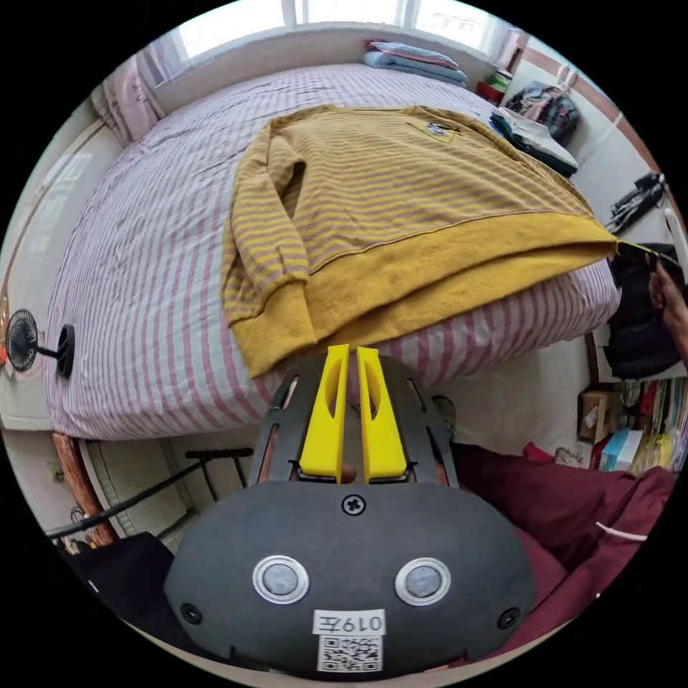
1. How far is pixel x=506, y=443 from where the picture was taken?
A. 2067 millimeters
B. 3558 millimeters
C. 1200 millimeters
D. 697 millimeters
D.
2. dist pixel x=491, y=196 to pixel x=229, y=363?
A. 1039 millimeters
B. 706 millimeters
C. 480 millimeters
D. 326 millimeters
C.
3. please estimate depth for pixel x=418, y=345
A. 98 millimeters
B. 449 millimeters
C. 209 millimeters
C.
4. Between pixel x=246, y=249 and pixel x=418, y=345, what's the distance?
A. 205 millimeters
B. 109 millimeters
A.
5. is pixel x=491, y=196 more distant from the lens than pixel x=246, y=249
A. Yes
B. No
A.
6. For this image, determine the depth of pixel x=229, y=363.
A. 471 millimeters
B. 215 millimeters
B.
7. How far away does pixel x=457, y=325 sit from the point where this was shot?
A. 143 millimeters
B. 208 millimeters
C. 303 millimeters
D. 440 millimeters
B.
